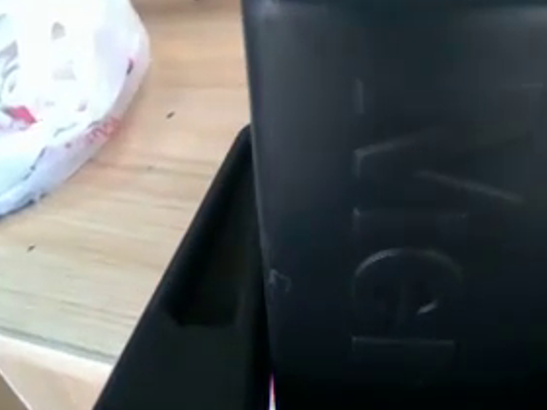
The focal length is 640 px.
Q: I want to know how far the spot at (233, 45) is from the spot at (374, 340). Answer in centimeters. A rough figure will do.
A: Best guess: 49 centimeters.
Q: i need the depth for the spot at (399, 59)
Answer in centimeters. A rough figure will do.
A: Depth: 5 centimeters.
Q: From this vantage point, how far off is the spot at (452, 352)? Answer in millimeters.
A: Approximately 77 millimeters.
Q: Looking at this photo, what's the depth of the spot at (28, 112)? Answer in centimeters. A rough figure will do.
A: 53 centimeters from the camera.
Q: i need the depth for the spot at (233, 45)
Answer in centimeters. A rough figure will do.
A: 54 centimeters or so.
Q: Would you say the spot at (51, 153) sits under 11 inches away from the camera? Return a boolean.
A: false
